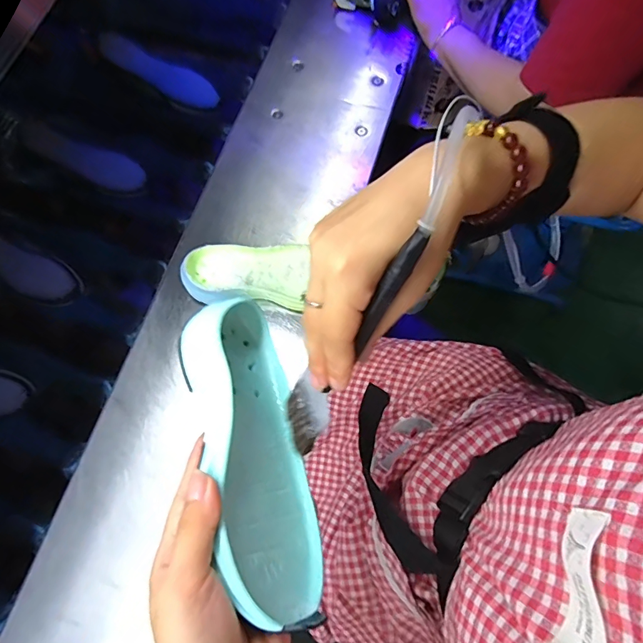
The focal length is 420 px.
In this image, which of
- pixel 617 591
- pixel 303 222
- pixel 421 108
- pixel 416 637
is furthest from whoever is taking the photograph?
pixel 421 108

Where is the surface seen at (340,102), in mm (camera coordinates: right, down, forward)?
(31, -362, 699)

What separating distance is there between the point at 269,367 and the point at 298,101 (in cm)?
55.5

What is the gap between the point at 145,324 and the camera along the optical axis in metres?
0.578

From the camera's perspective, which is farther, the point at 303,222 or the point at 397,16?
the point at 397,16

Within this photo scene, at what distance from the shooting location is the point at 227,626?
0.190 meters

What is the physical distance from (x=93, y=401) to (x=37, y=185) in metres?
0.387

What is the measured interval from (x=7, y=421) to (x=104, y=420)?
0.171 metres

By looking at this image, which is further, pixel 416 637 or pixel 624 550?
pixel 416 637

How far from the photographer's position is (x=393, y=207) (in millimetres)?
206

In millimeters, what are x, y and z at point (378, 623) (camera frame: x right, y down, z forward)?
(59, 314, 439)

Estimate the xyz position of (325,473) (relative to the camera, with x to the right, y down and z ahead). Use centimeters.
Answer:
(0.6, 20.7, 57.6)

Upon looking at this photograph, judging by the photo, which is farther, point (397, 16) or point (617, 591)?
point (397, 16)

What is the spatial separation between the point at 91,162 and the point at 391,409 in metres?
0.610

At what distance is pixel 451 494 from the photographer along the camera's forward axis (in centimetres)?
34.4

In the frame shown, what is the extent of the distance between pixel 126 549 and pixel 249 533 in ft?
1.119

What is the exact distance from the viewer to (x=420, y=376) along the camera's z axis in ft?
1.723

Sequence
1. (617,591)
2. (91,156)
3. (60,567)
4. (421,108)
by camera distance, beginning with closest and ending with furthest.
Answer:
(617,591)
(60,567)
(91,156)
(421,108)

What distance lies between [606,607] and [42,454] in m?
0.637

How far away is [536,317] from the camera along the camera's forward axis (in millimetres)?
1277

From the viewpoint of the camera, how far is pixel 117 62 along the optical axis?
0.708 meters

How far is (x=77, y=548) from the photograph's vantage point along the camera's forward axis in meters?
0.488

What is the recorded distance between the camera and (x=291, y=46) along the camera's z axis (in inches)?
28.93
